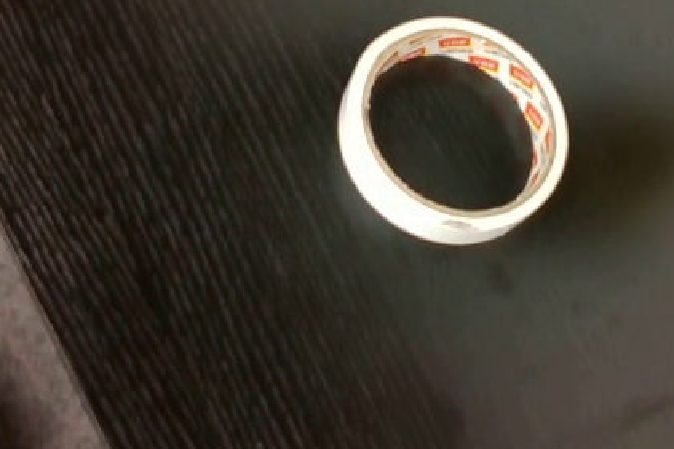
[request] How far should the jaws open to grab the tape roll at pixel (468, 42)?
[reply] 87 mm
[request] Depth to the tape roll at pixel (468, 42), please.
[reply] 384 mm
